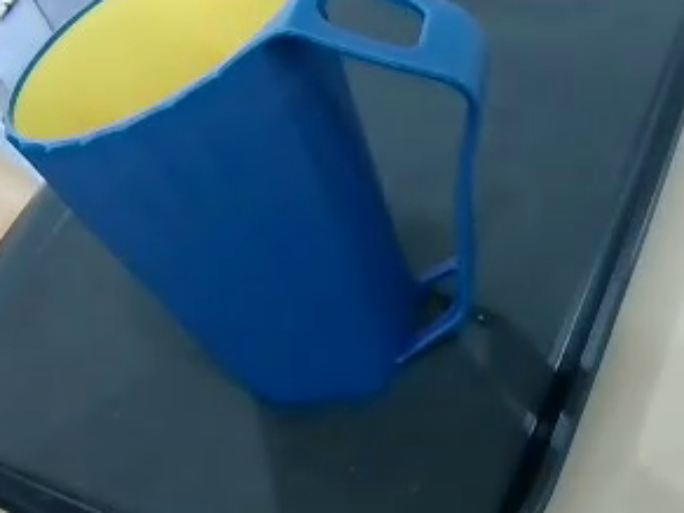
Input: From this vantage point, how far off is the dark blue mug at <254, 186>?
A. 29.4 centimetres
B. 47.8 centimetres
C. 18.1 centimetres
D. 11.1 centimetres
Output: C
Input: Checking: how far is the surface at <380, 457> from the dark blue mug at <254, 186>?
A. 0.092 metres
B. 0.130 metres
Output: A
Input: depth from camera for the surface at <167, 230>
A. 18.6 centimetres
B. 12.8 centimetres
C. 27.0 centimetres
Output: A
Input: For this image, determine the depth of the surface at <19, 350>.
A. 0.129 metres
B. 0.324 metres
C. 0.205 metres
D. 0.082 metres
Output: B
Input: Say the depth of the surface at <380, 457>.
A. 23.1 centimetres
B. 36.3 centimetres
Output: A
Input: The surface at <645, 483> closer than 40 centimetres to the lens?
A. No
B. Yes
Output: B
